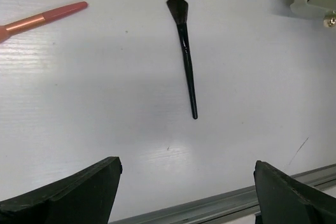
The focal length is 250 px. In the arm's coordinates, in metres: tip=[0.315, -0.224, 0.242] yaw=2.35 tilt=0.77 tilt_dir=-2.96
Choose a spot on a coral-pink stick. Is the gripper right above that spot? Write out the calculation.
Coral-pink stick: at (40, 19)
Going straight down, the gripper lands at: (112, 109)
Gap right in the picture ≈ -0.071 m
Gap up in the picture ≈ 0.107 m
Picture right, in the arm's axes = (cos(yaw), sin(yaw)) = (cos(2.35), sin(2.35)) = (-0.703, 0.711)
Picture up, in the arm's axes = (-sin(yaw), cos(yaw)) = (-0.711, -0.703)
Move = gap right · picture right + gap up · picture up = -0.071 · (-0.703, 0.711) + 0.107 · (-0.711, -0.703) = (-0.026, -0.126) m
New position = tip + move = (0.315, -0.224) + (-0.026, -0.126) = (0.289, -0.350) m
Distance to move = √((-0.026)² + (-0.126)²) = 0.129 m
Lined up (within 0.02 m)? 0.129 ≥ 0.02, so no
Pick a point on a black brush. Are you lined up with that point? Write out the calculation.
Black brush: at (187, 58)
Going straight down, the gripper lands at: (112, 109)
Gap right in the picture ≈ 0.109 m
Gap up in the picture ≈ 0.071 m
Picture right, in the arm's axes = (cos(yaw), sin(yaw)) = (cos(2.35), sin(2.35)) = (-0.703, 0.711)
Picture up, in the arm's axes = (-sin(yaw), cos(yaw)) = (-0.711, -0.703)
Move = gap right · picture right + gap up · picture up = 0.109 · (-0.703, 0.711) + 0.071 · (-0.711, -0.703) = (-0.127, 0.028) m
New position = tip + move = (0.315, -0.224) + (-0.127, 0.028) = (0.188, -0.196) m
Distance to move = √((-0.127)² + 0.028²) = 0.130 m
Lined up (within 0.02 m)? 0.130 ≥ 0.02, so no
